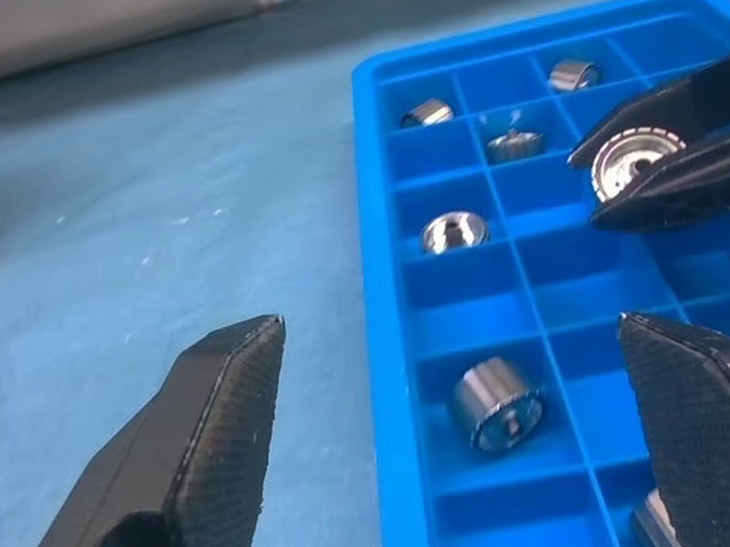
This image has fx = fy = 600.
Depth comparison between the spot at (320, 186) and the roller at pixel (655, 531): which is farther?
the spot at (320, 186)
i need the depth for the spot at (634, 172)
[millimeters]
213 millimeters
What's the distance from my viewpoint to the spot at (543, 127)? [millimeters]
334 millimeters
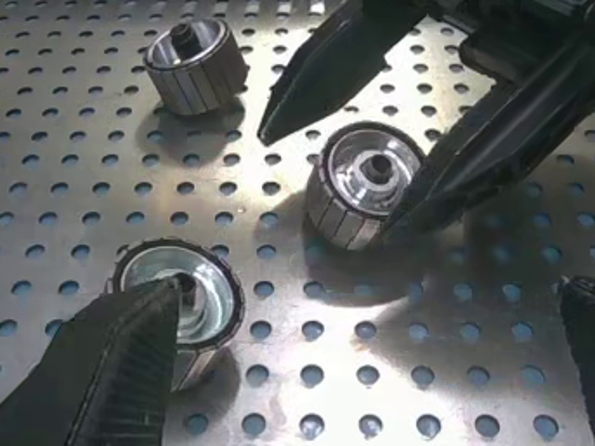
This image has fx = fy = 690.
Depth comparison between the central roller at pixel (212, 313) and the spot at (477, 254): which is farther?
the spot at (477, 254)
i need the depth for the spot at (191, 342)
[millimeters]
165 millimeters
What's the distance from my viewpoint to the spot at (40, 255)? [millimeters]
216 millimeters
